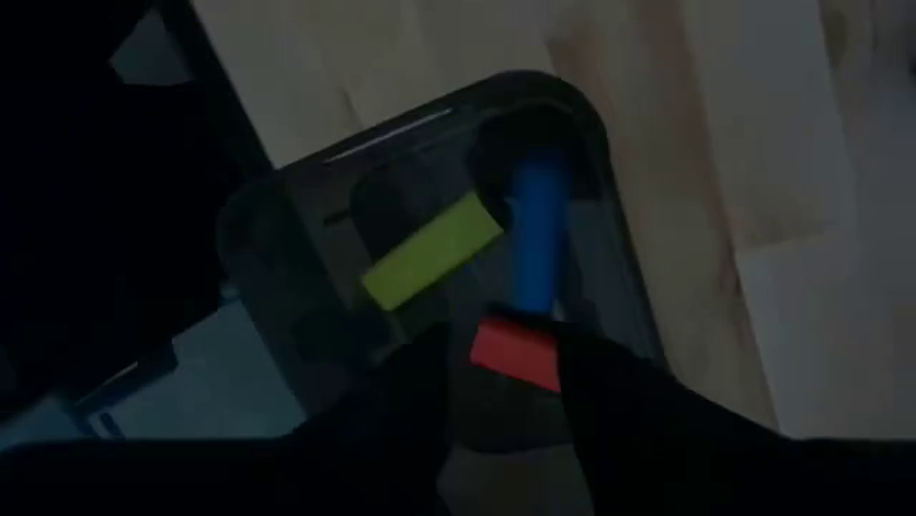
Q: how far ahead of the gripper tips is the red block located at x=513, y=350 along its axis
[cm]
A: approximately 7.0 cm
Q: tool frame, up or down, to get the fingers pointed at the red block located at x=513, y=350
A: down
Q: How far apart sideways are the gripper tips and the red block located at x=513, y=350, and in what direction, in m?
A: 0.010 m right
